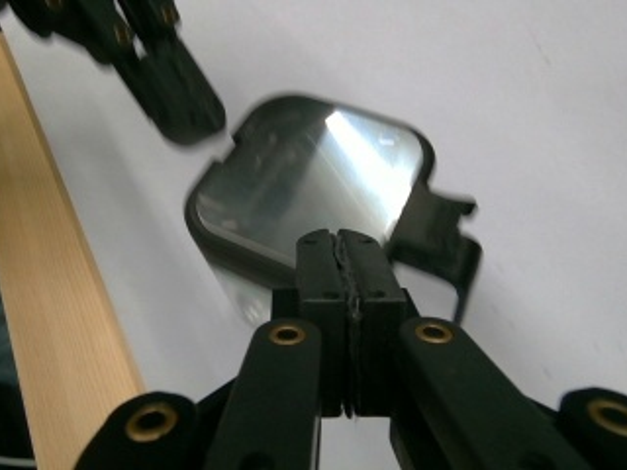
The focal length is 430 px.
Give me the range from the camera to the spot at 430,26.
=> That's 12.6 in.
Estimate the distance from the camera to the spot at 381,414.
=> Approximately 3.1 in.
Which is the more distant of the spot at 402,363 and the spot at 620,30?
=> The spot at 620,30 is more distant.
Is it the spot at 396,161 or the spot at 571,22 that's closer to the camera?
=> The spot at 396,161 is closer to the camera.
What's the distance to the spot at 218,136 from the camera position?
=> Somewhere near 6.7 in.
